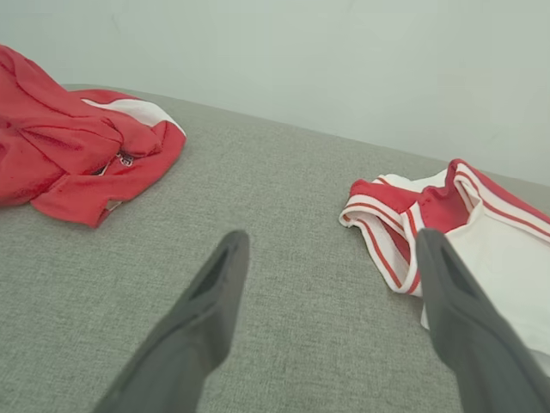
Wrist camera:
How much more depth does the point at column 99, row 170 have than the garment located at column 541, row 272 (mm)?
64mm
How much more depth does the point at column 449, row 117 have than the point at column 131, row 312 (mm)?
396mm
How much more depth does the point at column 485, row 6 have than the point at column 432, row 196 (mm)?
263mm
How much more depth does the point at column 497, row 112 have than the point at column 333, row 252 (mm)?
329mm
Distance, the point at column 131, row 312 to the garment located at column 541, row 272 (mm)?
241mm
